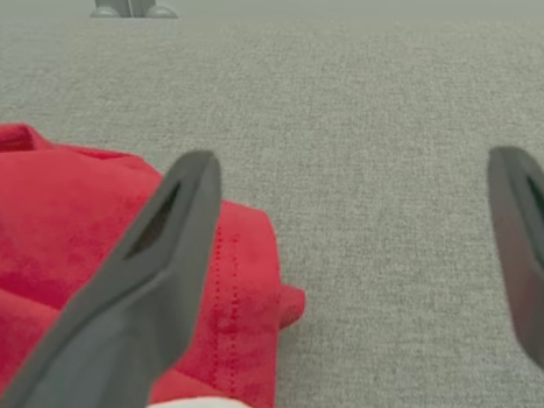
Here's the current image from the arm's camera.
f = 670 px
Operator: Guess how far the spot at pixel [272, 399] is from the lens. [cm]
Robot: ~21 cm
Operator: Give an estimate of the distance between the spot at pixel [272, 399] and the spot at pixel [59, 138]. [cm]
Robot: ~19 cm
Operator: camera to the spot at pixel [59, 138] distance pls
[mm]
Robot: ~336 mm
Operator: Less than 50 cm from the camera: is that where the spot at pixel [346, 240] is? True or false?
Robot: true
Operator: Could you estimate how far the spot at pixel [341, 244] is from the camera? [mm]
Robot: ~271 mm
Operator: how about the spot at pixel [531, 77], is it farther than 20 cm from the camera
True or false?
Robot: true
